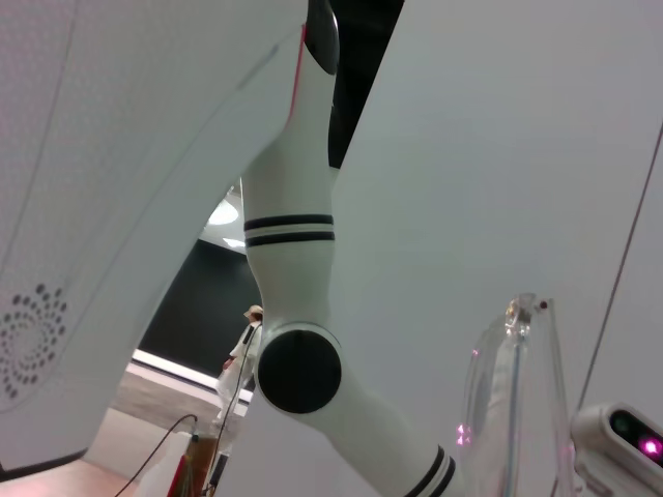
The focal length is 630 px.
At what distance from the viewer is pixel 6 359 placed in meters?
0.202

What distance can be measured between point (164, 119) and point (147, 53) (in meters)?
0.030

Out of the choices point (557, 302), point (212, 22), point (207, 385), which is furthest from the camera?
point (207, 385)

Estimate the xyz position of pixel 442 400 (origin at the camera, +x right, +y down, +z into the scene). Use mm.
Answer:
(126, 180, 757)

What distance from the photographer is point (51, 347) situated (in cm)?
22.3

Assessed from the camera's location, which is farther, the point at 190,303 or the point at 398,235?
the point at 190,303

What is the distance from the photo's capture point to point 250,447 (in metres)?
0.793

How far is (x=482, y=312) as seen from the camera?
0.771 meters

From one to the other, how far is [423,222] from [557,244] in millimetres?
166

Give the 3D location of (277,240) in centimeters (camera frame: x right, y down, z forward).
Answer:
(-4.2, -0.7, 43.1)

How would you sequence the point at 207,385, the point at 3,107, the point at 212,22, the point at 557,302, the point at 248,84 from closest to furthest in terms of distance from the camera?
1. the point at 3,107
2. the point at 212,22
3. the point at 248,84
4. the point at 557,302
5. the point at 207,385

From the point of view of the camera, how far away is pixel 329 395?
0.414m

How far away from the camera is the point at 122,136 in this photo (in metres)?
0.217

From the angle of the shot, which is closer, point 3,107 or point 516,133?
point 3,107

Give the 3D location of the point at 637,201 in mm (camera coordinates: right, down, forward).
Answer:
(367, -60, 775)

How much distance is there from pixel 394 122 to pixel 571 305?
327 millimetres

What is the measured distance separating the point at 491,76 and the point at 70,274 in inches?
29.04

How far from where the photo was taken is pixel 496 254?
78.5 cm

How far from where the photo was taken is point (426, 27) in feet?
2.890

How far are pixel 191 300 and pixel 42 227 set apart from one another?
3.983 metres

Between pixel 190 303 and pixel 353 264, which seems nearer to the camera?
pixel 353 264

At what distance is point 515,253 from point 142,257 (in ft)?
1.977

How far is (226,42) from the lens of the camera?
26.7 centimetres
